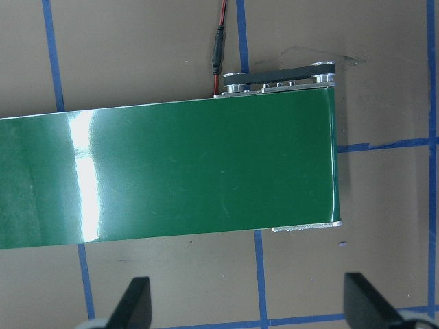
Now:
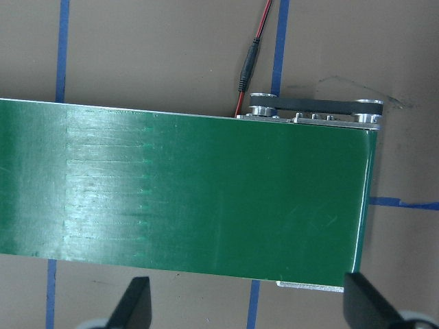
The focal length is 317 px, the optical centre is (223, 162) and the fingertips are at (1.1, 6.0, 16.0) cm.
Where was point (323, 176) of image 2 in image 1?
[295, 134]
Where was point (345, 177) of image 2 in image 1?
[314, 132]
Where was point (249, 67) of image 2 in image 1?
[218, 52]
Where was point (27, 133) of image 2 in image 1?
[35, 144]
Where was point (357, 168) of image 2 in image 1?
[322, 123]
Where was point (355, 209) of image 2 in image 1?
[327, 158]
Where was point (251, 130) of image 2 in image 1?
[227, 106]
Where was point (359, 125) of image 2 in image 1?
[317, 85]
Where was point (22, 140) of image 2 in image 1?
[32, 150]
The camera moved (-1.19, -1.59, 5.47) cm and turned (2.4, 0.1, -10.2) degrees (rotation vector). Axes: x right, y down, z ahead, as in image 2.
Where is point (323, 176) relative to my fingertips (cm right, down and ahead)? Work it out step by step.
In image 1: (295, 134)
Lens distortion: small
With the camera's turn undone = (295, 134) rotated by (-2.4, -0.1, 10.2) degrees = (297, 160)
Disparity in x = 297 - 323 = -26 px
Pixels from centre = 297 - 223 = 74 px
Depth = (focal length * move right - pixels from centre * move ahead) / disparity = (317 * (-1.19) - 74 * 5.47) / (-26) = (-377.23 - 404.78) / (-26) = -782.01 / (-26) = 30.1 cm
Right of the camera = (x - centre x) * depth / focal length = (323 - 223) * 30.1 / 317 = 9.5 cm
Down from the camera = (y - centre y) * depth / focal length = (176 - 162) * 30.1 / 317 = 1.3 cm
From the fingertips = (right, down, depth) - fingertips = (9.5, 1.3, 30.1) - (1.1, 6.0, 16.0) = (8.4, -4.7, 14.1) cm
If I closed now, would that point be between the fingertips? no
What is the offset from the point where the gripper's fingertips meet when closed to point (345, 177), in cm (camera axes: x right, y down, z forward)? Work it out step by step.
In image 1: (314, 132)
Lens distortion: small
With the camera's turn undone = (314, 132) rotated by (-2.4, -0.1, 10.2) degrees = (316, 162)
Disparity in x = 316 - 345 = -29 px
Pixels from centre = 316 - 223 = 93 px
Depth = (focal length * move right - pixels from centre * move ahead) / disparity = (317 * (-1.19) - 93 * 5.47) / (-29) = (-377.23 - 508.71) / (-29) = -885.94 / (-29) = 30.5 cm
Right of the camera = (x - centre x) * depth / focal length = (345 - 223) * 30.5 / 317 = 11.7 cm
Down from the camera = (y - centre y) * depth / focal length = (177 - 162) * 30.5 / 317 = 1.4 cm
From the fingertips = (right, down, depth) - fingertips = (11.7, 1.4, 30.5) - (1.1, 6.0, 16.0) = (10.6, -4.6, 14.5) cm
If I closed now, would that point be between the fingertips? no
